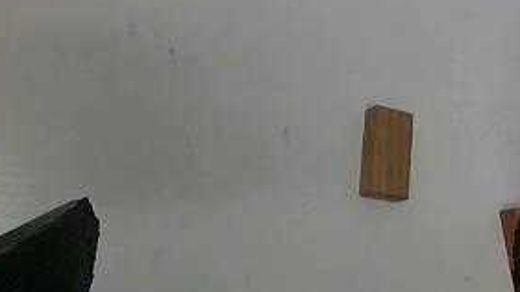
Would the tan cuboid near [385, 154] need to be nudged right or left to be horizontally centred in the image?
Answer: left
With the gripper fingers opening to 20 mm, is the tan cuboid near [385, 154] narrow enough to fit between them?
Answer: no
